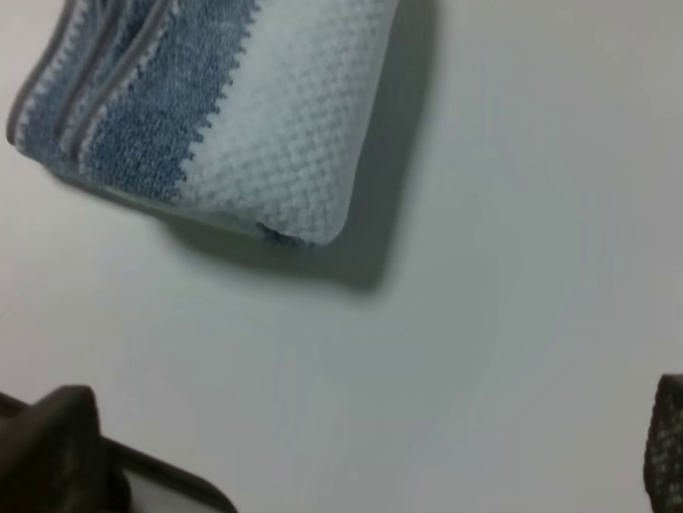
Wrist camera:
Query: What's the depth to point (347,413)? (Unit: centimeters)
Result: About 38.4cm from the camera.
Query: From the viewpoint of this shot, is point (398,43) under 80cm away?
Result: yes
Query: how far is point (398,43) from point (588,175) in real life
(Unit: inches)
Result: roughly 5.1in
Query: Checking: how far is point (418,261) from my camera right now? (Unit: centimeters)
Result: 39.4cm.
